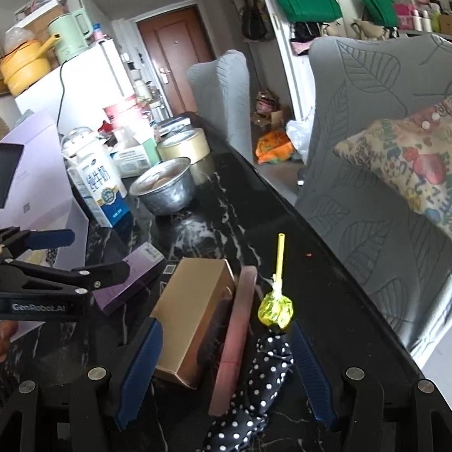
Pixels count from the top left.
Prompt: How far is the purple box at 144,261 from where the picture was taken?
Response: 0.275 m

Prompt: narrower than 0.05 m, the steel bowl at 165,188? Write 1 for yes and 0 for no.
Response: 0

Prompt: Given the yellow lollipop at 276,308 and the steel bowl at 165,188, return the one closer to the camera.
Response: the yellow lollipop

